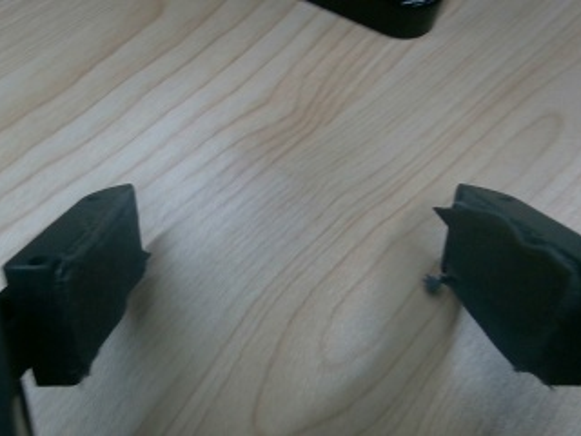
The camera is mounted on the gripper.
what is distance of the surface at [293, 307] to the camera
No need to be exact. ~10 cm
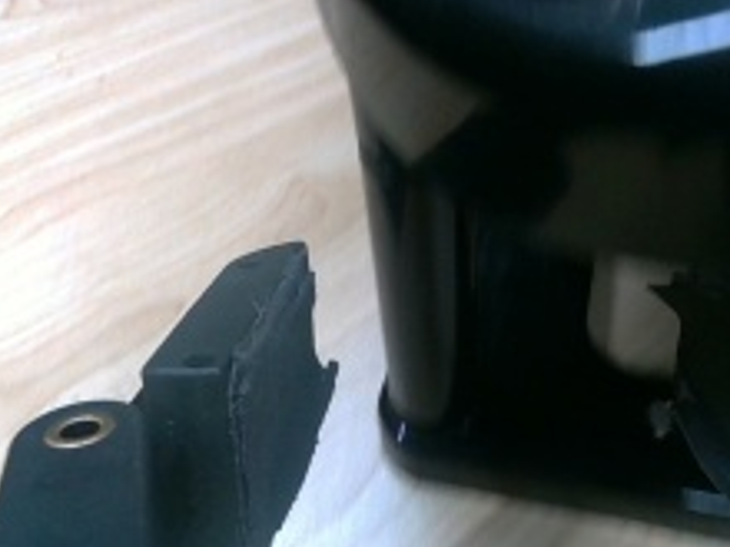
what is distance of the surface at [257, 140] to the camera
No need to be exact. ~22 cm
